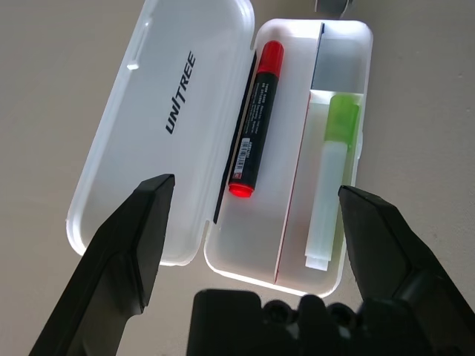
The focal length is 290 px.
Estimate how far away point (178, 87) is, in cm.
17.7
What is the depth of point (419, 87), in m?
0.208
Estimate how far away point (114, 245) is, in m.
0.079
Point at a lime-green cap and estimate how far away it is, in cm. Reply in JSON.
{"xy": [344, 110], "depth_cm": 19.3}
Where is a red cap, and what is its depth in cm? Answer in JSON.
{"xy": [272, 52], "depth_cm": 22.6}
